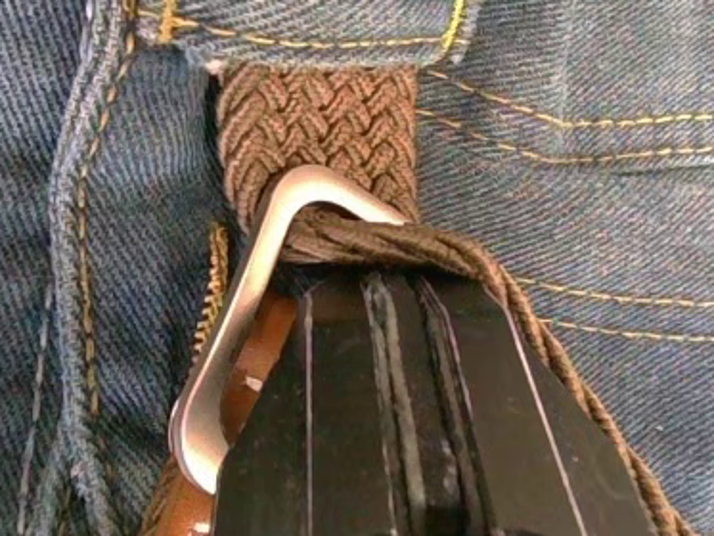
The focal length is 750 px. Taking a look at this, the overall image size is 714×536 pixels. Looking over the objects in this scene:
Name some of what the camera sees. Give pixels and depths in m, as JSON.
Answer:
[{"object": "silver buckle", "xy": [200, 422], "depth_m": 0.080}]

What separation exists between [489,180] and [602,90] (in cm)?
2.4

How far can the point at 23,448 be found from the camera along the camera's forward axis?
0.09 meters

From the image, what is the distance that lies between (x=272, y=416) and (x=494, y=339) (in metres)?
0.02

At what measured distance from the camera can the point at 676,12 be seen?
120 mm

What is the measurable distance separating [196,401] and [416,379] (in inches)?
1.03

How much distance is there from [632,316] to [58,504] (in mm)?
86

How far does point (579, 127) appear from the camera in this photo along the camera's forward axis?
0.11 m

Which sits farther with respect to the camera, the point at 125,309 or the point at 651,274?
the point at 651,274

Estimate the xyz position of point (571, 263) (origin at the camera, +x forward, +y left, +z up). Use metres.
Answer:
(0.115, -0.032, 0.001)

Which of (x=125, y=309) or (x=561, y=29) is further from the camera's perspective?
(x=561, y=29)

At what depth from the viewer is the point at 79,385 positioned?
8.6 centimetres

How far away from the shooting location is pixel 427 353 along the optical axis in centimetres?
7.1

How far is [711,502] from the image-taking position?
0.12 meters

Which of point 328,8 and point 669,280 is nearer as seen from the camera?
point 328,8

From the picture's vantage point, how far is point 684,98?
12.1 cm

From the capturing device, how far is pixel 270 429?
0.07 meters

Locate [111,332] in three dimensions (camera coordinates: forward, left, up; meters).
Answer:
(0.088, 0.029, -0.007)
